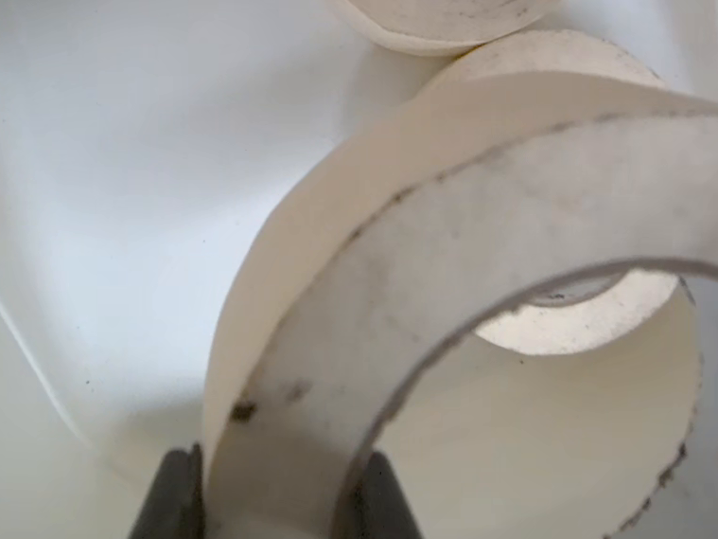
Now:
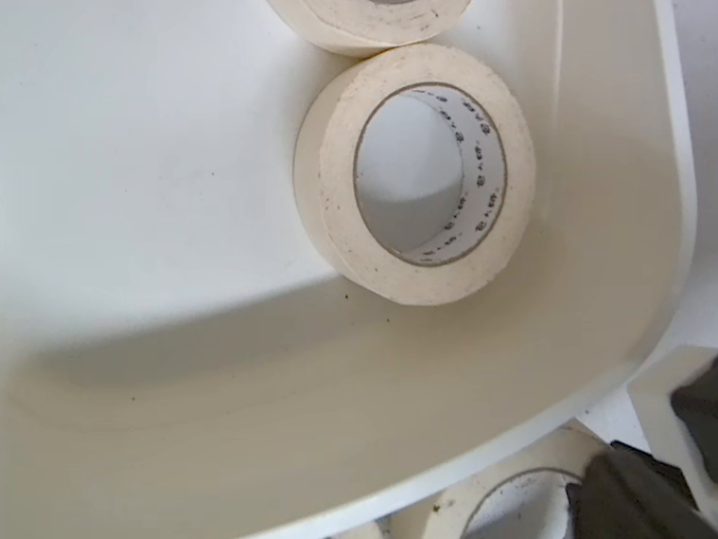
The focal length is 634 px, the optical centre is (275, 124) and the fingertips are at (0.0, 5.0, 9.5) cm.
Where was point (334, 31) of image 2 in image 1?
[404, 38]
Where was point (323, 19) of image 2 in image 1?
[387, 27]
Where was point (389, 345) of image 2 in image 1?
[520, 390]
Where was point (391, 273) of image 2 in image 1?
[511, 320]
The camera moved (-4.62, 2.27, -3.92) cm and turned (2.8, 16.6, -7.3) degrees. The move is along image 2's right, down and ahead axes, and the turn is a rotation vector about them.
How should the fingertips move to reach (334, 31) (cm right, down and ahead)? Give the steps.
Match in image 1: (404, 38)
Lens distortion: small
Without the rotation = (404, 38) rotated by (-2.8, -16.6, 7.3) degrees = (226, 76)
Disparity in x = 226 - 334 = -108 px
Pixels from centre = 226 - 275 = -49 px
Depth = (focal length * move right - pixels from centre * move ahead) / disparity = (634 * (-4.62) - (-49) * (-3.92)) / (-108) = (-2929.08 - 192.08) / (-108) = -3121.16 / (-108) = 28.9 cm
Right of the camera ≈ 2.7 cm
Down from the camera ≈ -4.0 cm
Offset = (right, down, depth) - fingertips = (2.7, -4.0, 28.9) - (0.0, 5.0, 9.5) = (2.7, -9.0, 19.4) cm
Between the fingers? no
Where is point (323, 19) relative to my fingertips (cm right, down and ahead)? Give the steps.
Match in image 1: (387, 27)
Lens distortion: small
Without the rotation = (387, 27) rotated by (-2.8, -16.6, 7.3) degrees = (211, 63)
Disparity in x = 211 - 323 = -112 px
Pixels from centre = 211 - 275 = -64 px
Depth = (focal length * move right - pixels from centre * move ahead) / disparity = (634 * (-4.62) - (-64) * (-3.92)) / (-112) = (-2929.08 - 250.88) / (-112) = -3179.96 / (-112) = 28.4 cm
Right of the camera ≈ 2.1 cm
Down from the camera ≈ -4.4 cm
Offset = (right, down, depth) - fingertips = (2.1, -4.4, 28.4) - (0.0, 5.0, 9.5) = (2.1, -9.4, 18.9) cm
Between the fingers? no
